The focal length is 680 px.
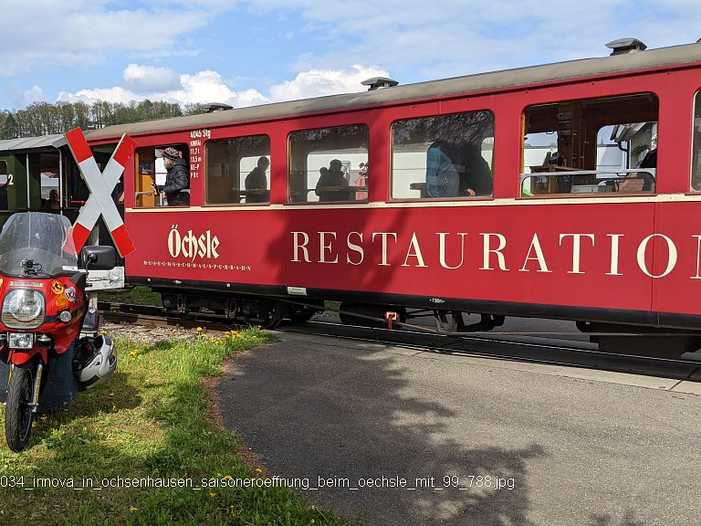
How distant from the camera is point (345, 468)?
4.16 m

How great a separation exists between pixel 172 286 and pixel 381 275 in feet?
11.5

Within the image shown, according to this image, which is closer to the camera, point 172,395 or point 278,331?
point 172,395

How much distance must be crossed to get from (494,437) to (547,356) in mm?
3237

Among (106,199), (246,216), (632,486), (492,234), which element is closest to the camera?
(632,486)

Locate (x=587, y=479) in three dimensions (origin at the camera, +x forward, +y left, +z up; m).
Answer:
(4.07, -1.39, -1.28)

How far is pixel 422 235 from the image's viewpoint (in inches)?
291

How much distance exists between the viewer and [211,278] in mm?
9253

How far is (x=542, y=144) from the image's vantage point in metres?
6.90

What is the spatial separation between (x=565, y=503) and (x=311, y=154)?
17.9ft

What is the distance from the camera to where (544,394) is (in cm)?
589

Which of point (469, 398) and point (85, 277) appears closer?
point (85, 277)

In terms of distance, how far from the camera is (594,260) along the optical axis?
6468mm

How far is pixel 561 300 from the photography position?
667 centimetres

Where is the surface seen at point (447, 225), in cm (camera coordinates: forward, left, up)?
(722, -102, 40)

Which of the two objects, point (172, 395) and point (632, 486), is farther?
point (172, 395)

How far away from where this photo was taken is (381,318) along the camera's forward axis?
813cm

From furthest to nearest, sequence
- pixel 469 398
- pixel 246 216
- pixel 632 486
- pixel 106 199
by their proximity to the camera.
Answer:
pixel 246 216, pixel 469 398, pixel 106 199, pixel 632 486

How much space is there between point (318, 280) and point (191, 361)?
2.14m

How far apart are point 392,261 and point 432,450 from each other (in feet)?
11.1

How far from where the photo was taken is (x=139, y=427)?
4.75 meters

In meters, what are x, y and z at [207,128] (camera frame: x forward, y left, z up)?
(9.10, 1.95, 1.84)

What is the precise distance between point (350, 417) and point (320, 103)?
4.32m
